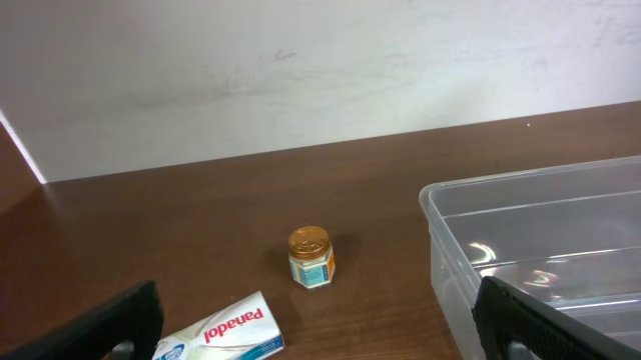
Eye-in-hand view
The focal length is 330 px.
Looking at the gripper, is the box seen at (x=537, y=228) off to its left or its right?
In this image, the box seen at (x=537, y=228) sits on the gripper's right.
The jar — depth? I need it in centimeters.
As far as I can tell, the jar is 30.7 centimetres from the camera.
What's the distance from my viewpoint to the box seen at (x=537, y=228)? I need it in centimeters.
The box seen at (x=537, y=228) sits 29.7 centimetres from the camera.
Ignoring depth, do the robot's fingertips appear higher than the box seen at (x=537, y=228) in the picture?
No.
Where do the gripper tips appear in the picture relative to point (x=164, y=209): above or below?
In the picture, the gripper tips are below point (x=164, y=209).
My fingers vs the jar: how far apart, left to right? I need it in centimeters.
The off-center distance of the jar from the gripper centerline is 0.7 centimetres left.
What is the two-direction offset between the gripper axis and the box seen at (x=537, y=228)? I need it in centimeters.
The in-plane displacement from the gripper axis to the box seen at (x=537, y=228) amounts to 20.0 centimetres right and 9.8 centimetres down.
